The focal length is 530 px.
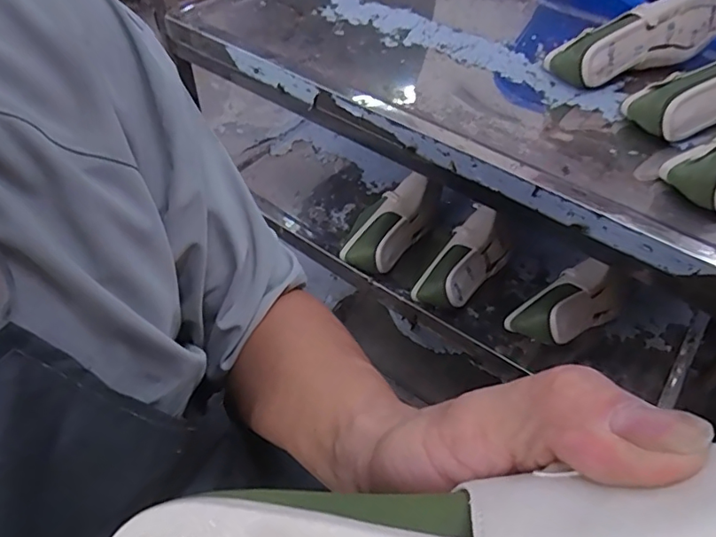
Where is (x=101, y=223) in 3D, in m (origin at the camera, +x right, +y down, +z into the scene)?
(-0.109, -0.019, 0.230)

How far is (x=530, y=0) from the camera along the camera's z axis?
84.0 cm

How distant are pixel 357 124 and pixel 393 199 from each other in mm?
236

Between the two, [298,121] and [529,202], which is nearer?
[529,202]

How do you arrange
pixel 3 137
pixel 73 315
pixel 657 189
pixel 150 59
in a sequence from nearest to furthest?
pixel 3 137 < pixel 73 315 < pixel 150 59 < pixel 657 189

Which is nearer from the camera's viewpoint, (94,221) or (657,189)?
(94,221)

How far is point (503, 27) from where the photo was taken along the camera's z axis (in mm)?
776

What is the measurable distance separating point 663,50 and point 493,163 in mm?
300

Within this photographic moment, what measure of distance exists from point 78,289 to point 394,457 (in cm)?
15.1

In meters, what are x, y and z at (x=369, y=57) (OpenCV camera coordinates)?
(0.015, -0.280, 0.702)

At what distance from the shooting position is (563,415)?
0.117 meters

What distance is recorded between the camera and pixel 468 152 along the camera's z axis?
55.0cm

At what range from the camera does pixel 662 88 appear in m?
0.566

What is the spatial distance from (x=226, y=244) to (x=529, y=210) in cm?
34.2

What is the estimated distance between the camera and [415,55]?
27.63 inches

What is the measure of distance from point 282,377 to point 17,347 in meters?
0.128

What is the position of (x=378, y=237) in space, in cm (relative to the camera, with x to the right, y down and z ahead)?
(3.2, -4.8, 81.0)

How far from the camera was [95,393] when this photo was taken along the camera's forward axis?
220 millimetres

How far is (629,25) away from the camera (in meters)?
0.621

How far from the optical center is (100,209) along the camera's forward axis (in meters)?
0.228

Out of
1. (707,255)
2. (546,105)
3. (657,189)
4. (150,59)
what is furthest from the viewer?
(546,105)

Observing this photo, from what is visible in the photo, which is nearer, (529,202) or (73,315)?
(73,315)

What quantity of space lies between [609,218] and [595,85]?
0.239 metres
